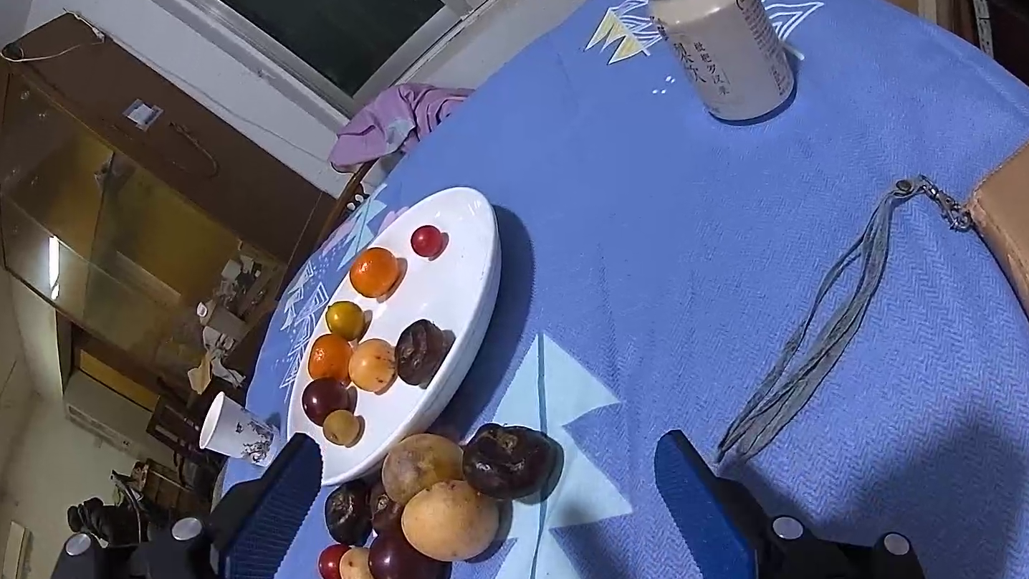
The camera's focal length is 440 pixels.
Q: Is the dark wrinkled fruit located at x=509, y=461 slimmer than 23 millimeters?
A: no
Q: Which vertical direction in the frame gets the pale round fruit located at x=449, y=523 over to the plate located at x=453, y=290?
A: up
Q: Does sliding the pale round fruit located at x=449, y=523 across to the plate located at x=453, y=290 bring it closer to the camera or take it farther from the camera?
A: farther
